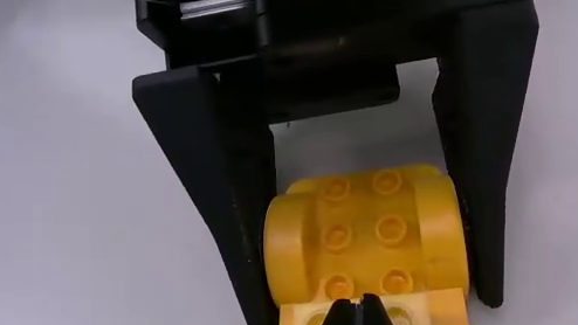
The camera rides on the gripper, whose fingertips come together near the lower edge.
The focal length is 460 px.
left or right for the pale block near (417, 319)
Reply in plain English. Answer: Easy: right.
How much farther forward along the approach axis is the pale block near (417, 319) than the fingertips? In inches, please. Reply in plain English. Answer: Approximately 0.3 inches.
